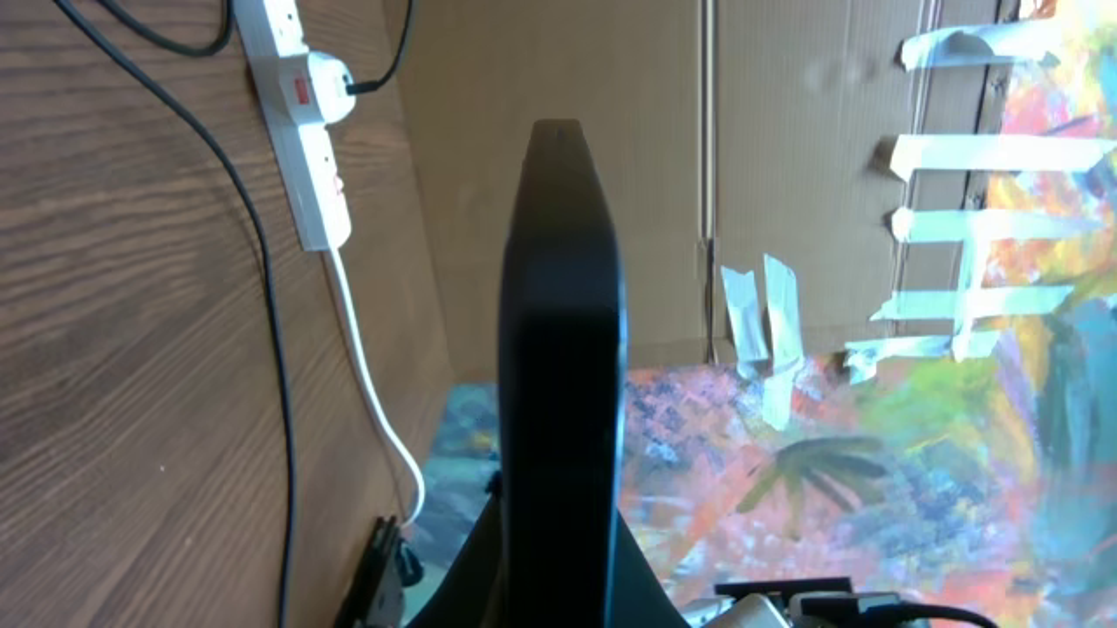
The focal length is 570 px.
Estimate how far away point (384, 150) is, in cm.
71.7
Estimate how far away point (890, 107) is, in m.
0.84
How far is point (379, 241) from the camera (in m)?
0.66
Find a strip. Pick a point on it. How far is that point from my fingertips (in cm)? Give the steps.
Where the fingertips would meet: pixel (554, 515), depth: about 9.5 cm
Strip: pixel (1014, 42), depth: about 81.0 cm
Forward = object depth - fingertip depth = 81.0 - 9.5 = 71.5 cm
Right of the fingertips: about 65.7 cm
Down from the fingertips: about -42.7 cm
Total distance = sqrt(forward^2 + right^2 + down^2) = sqrt(71.5^2 + 65.7^2 + (-42.7)^2) = 106.1 cm
